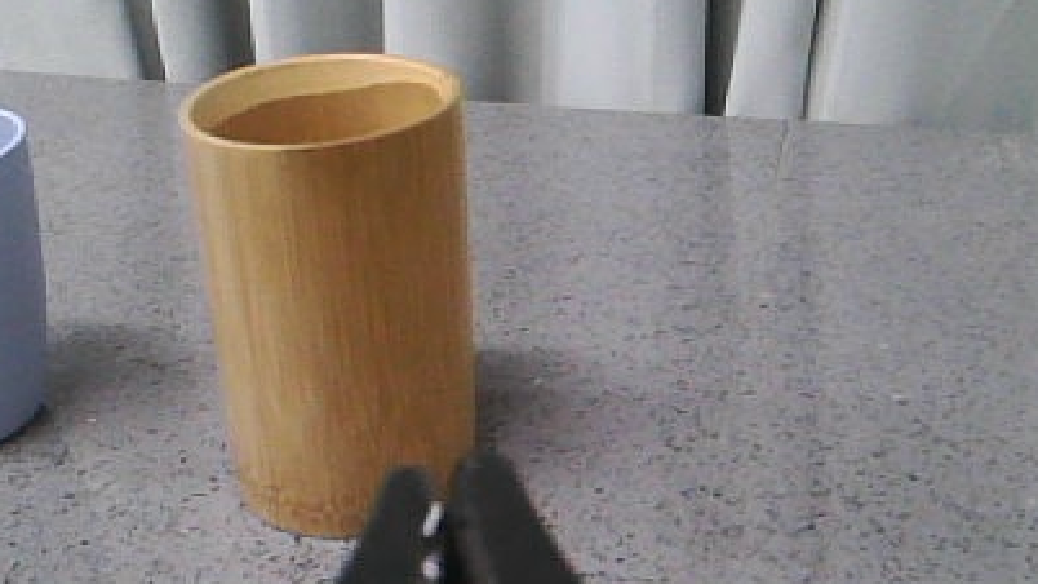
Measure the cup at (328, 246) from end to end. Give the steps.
Real size ≈ 14.7 cm
Edges: (318, 55), (345, 535)
Size in the image = √((345 − 318)² + (535 − 55)²) = 481 px
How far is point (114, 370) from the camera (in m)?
0.48
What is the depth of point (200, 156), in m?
0.34
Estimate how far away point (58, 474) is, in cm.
42.1
